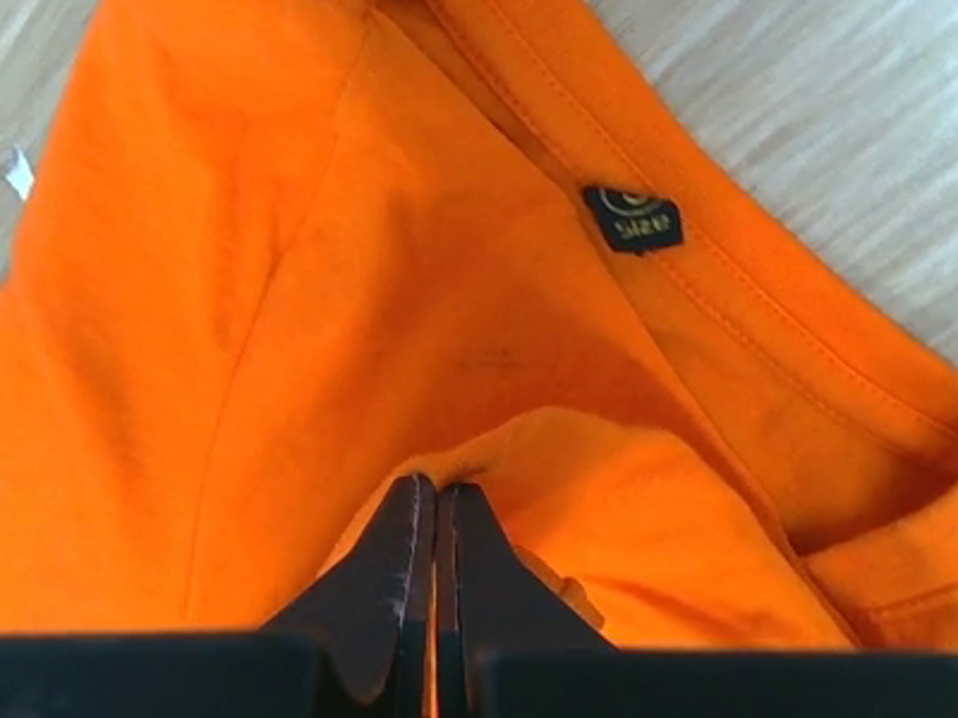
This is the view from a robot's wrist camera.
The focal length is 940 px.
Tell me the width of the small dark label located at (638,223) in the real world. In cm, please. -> 1.1 centimetres
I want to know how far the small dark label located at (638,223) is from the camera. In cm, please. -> 18.1 centimetres
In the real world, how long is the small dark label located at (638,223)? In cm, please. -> 1.7 centimetres
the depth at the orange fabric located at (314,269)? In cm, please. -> 19.7 centimetres
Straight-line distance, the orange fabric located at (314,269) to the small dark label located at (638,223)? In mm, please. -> 67 millimetres
